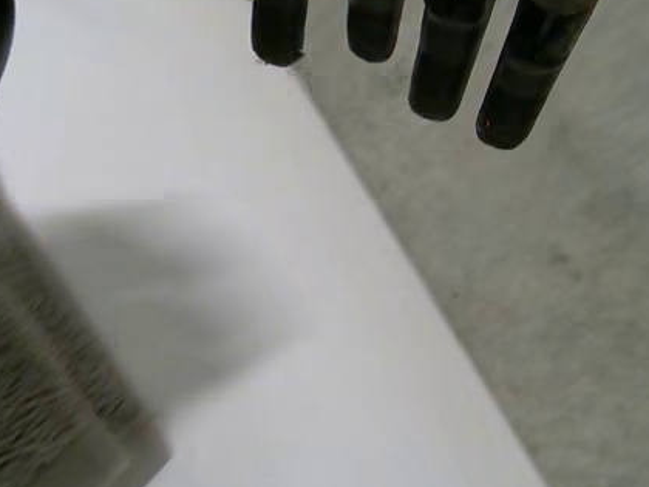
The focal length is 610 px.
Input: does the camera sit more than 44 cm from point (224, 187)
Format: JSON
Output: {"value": false}
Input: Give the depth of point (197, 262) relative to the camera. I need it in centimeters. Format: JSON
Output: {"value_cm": 28.8}
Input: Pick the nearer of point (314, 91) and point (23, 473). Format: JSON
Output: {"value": "point (23, 473)"}
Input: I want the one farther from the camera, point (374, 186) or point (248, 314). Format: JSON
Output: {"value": "point (374, 186)"}
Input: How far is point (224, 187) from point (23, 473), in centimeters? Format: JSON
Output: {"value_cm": 21.7}
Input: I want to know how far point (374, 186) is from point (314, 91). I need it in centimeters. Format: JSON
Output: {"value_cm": 10.4}
